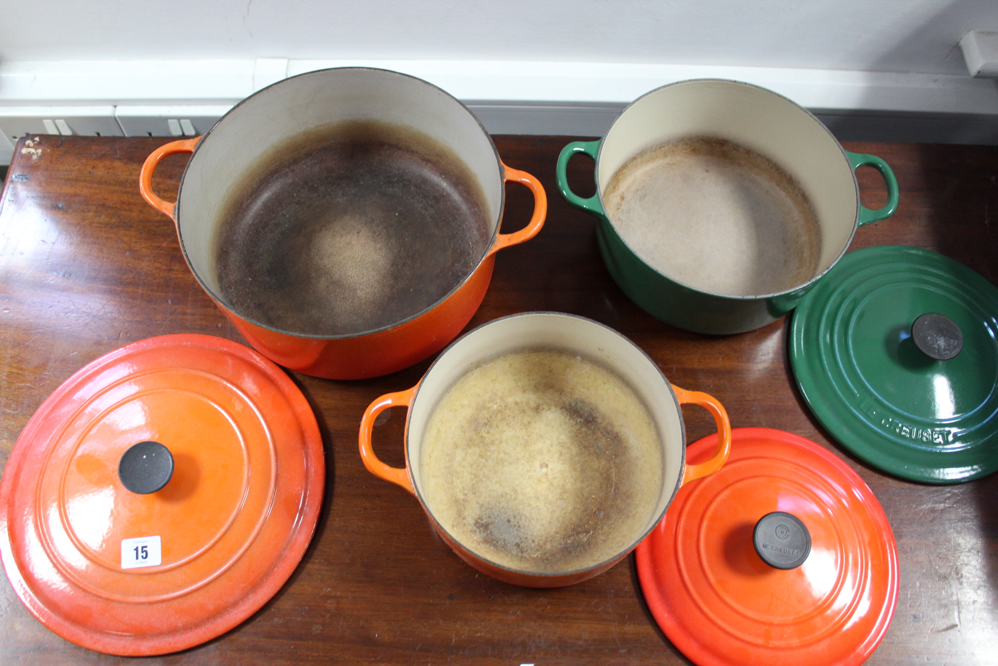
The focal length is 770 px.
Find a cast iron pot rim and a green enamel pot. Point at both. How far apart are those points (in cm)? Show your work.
Cast iron pot rim: at (389, 325), depth ~ 64.3 cm
Green enamel pot: at (752, 133), depth ~ 80.8 cm
Difference in the image plane ~ 40.8 cm
Depth difference = 80.8 - 64.3 = 16.5 cm
Distance = sqrt(difference in the image plane**2 + depth difference**2) = sqrt(40.8**2 + 16.5**2) = 44.0 cm
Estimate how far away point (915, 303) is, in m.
0.750
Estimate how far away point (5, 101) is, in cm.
91.0
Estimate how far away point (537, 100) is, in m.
0.917
